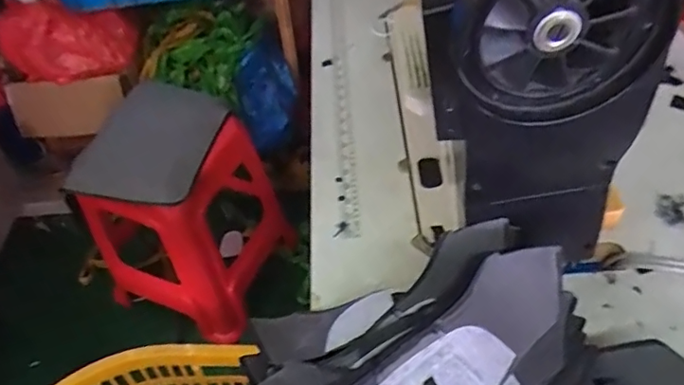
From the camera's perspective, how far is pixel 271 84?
1.70m

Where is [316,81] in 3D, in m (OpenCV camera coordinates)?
(-0.040, -0.178, 0.863)

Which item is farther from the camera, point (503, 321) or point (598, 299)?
point (598, 299)

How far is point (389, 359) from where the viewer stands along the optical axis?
43.8 centimetres

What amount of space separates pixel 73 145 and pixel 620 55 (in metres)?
2.29

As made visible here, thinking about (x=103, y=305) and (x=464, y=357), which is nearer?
(x=464, y=357)

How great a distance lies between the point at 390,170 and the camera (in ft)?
2.33

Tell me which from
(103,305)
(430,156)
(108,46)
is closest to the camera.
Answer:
(430,156)

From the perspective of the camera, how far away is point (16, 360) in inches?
59.46

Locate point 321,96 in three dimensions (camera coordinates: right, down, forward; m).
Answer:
(-0.032, -0.151, 0.847)

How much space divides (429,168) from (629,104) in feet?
1.16

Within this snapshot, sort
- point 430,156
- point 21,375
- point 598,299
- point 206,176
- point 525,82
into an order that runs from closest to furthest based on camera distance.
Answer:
point 525,82 → point 598,299 → point 430,156 → point 206,176 → point 21,375

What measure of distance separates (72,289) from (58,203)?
0.50 m

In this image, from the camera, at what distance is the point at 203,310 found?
4.985 feet

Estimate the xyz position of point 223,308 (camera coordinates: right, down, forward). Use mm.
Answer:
(-329, 321, 1491)

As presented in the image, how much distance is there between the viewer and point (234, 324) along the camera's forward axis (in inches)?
60.19

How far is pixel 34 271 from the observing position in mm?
1595

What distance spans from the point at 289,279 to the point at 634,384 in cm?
121.5

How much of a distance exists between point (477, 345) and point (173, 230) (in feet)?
3.38

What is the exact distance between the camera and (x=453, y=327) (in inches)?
17.53

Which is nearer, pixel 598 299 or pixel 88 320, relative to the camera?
pixel 598 299

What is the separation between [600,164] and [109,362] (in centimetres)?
73.7

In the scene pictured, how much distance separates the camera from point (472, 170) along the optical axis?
0.44 meters
